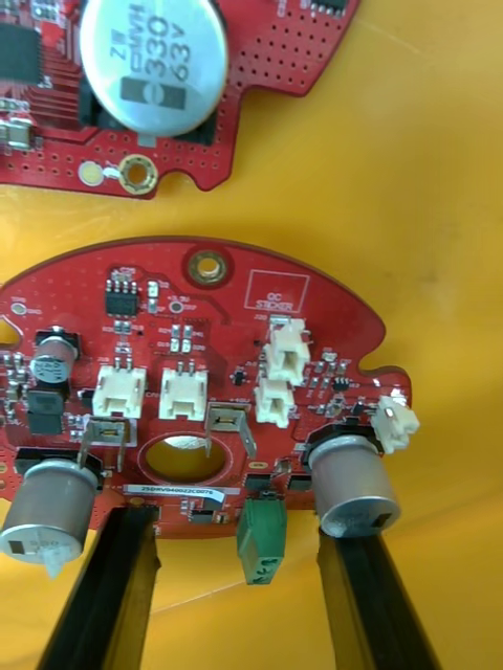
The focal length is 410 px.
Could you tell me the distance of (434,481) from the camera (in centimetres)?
11.5

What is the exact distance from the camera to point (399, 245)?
81 millimetres

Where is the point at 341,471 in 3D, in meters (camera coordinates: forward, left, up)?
(0.083, -0.020, -0.030)

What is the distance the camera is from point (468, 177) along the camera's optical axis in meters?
0.076

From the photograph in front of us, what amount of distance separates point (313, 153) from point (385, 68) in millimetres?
17

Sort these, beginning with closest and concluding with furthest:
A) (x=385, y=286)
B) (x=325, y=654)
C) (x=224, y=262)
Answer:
(x=224, y=262)
(x=385, y=286)
(x=325, y=654)

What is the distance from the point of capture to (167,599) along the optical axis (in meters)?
0.132

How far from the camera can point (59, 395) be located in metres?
0.072

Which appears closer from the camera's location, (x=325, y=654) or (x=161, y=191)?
(x=161, y=191)

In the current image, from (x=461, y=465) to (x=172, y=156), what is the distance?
0.109 metres

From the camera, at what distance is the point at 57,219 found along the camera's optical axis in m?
0.073

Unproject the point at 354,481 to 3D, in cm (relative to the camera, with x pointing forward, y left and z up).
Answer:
(8.1, -2.2, -3.1)

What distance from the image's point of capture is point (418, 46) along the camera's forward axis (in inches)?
2.56

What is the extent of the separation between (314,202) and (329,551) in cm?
7.2

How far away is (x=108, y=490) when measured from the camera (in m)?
0.098

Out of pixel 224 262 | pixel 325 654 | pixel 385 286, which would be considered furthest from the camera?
pixel 325 654

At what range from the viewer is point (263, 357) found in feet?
0.248

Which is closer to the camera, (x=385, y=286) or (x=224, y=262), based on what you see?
(x=224, y=262)

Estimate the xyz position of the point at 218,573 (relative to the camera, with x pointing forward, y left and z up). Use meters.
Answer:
(0.128, 0.007, -0.078)

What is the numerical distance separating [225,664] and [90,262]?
0.124m

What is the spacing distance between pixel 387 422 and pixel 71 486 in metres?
0.066

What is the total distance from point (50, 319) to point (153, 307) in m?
0.017

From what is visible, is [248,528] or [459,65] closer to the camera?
[459,65]
